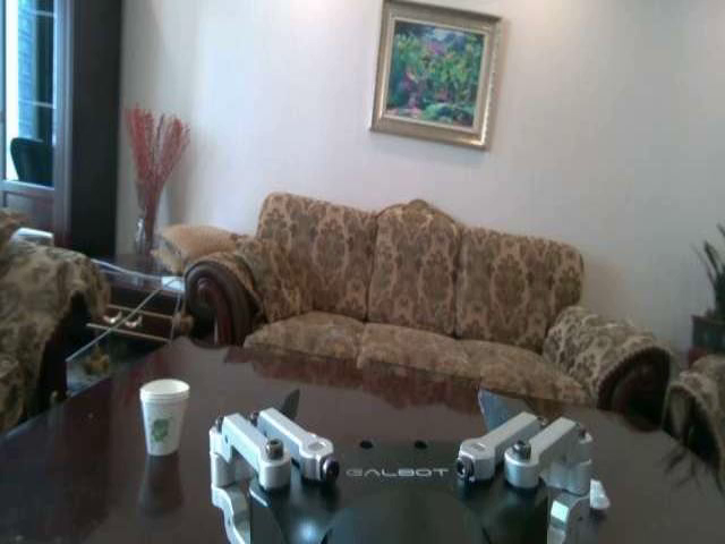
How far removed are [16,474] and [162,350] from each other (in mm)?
557

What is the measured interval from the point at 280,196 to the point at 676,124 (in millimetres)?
2620

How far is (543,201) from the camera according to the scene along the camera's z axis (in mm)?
2500

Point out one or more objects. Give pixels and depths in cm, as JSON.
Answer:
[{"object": "cup", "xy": [164, 416], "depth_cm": 68.6}]

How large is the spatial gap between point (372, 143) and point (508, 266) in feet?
3.550

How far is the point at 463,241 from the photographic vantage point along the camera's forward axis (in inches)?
89.81

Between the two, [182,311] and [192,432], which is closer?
[192,432]

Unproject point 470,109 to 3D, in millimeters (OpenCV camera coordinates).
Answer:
(700, -850, 2480)

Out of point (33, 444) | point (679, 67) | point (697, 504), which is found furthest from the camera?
point (679, 67)

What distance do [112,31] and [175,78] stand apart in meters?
0.418

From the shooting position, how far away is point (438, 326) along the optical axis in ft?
7.230

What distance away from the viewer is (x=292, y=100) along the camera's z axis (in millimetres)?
2519

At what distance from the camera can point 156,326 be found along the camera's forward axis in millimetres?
1813

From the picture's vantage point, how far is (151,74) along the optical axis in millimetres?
2534

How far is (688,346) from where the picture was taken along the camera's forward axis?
2.486 m

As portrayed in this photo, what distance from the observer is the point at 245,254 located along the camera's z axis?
73.10 inches

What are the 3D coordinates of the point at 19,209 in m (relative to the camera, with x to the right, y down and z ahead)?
(-2.067, -0.305, 2.180)

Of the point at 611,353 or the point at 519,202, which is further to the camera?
the point at 519,202
